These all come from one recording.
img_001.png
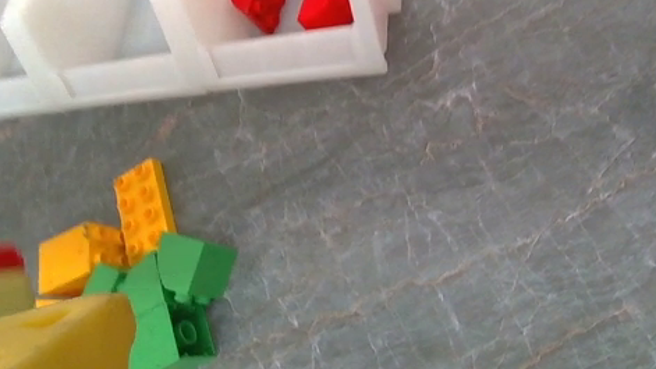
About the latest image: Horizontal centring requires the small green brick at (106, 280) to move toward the right.
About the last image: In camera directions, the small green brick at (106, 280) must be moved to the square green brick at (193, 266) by 5.5 cm to the right, 1.2 cm up and 1.5 cm back.
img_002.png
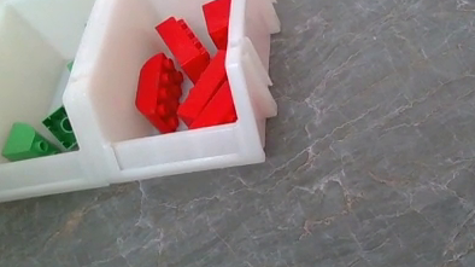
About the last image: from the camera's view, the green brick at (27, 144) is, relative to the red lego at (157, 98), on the left.
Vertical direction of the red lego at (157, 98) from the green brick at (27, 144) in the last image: up
